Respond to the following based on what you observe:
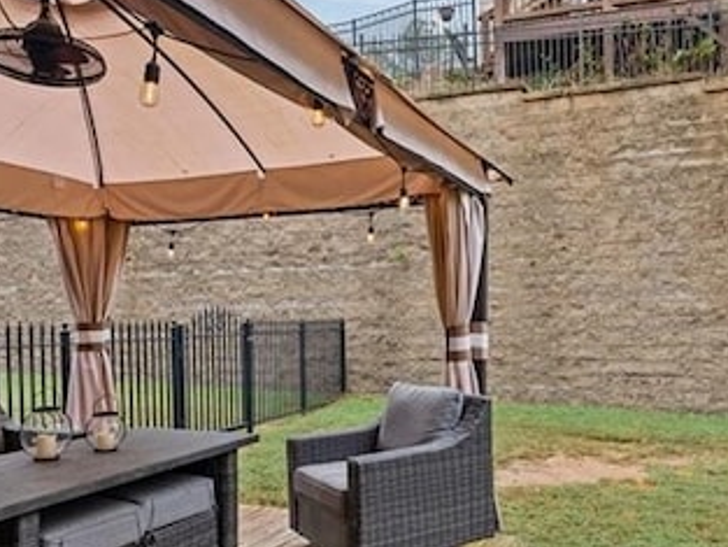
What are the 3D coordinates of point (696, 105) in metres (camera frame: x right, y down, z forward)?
(3.58, -1.79, 8.54)

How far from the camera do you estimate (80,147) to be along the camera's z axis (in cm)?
563

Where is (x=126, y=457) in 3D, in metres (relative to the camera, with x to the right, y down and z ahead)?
(-1.09, 0.85, 3.68)

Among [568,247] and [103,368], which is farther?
[568,247]

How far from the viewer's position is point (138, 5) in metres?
2.31

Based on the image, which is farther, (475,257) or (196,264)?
(196,264)

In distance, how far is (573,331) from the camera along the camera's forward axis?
8.98 metres

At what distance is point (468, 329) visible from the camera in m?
5.14

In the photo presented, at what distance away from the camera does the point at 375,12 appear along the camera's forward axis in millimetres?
11628

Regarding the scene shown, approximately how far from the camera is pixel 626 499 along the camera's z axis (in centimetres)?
528

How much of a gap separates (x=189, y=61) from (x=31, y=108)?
4.16 ft

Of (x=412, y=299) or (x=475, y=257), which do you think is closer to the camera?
(x=475, y=257)

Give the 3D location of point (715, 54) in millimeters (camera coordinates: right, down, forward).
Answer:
(3879, -2403, 8776)

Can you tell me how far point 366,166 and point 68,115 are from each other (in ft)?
6.23

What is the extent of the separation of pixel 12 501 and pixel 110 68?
2.61 metres

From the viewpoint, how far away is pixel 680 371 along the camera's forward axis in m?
8.49

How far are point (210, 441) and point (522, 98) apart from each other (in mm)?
6633

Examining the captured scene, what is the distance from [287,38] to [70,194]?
3.92 metres

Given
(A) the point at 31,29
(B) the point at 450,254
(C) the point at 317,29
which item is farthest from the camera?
(B) the point at 450,254

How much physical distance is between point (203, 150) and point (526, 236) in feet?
15.7

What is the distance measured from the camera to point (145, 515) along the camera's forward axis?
11.6 ft

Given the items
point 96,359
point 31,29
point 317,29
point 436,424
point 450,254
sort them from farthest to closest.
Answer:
point 96,359 → point 450,254 → point 436,424 → point 31,29 → point 317,29

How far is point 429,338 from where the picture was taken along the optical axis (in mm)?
9737
